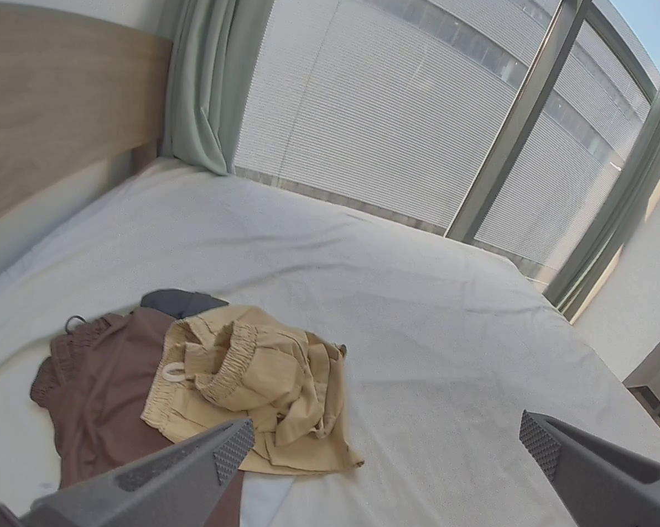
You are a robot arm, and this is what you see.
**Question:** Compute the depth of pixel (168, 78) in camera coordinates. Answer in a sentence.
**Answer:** Pixel (168, 78) appears at a camera distance of 93.2 cm.

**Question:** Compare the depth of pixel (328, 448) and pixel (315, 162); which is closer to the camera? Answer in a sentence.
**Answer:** Comparing how far pixel (328, 448) and pixel (315, 162) are from the camera, the nearer is pixel (328, 448).

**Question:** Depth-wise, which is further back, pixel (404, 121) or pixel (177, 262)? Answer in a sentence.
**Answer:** In this photo, of pixel (404, 121) and pixel (177, 262), the more distant one is pixel (404, 121).

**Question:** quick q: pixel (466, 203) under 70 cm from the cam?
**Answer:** no

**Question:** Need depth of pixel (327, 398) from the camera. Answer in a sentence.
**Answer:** Pixel (327, 398) is at a depth of 41.7 cm.

